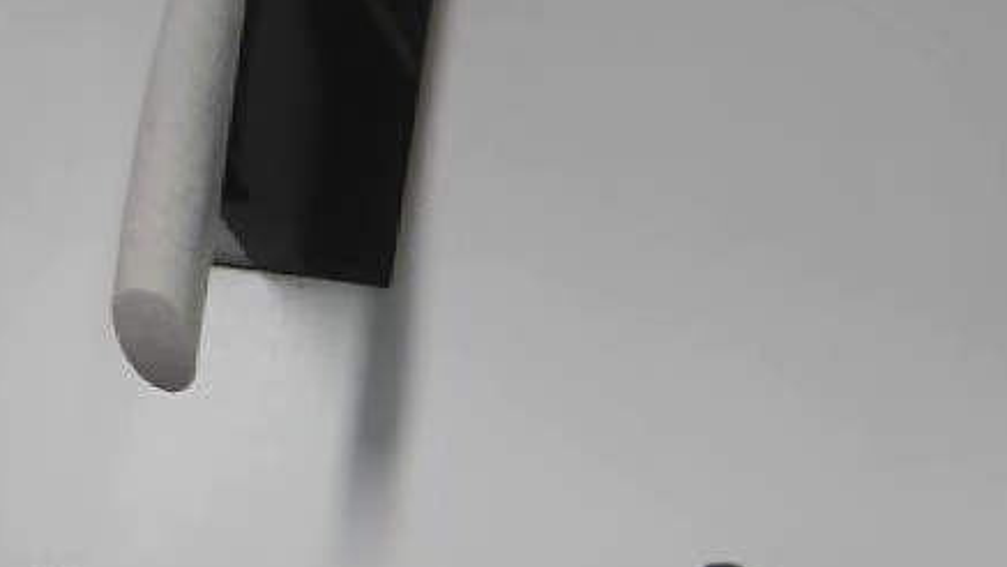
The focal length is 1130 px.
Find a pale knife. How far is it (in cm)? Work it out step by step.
Position in the image: (178, 176)
Endpoints: (137, 143), (225, 159)
Span in the image = sqrt((225 - 137)^2 + (159 - 143)^2) = 89 px
True span: about 2.2 cm
Depth = focal length * true span / span in the image = 1130 * 2.2 / 89 = 27.9 cm
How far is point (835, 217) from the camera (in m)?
0.406
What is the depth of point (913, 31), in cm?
41.3
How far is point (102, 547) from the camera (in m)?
0.404
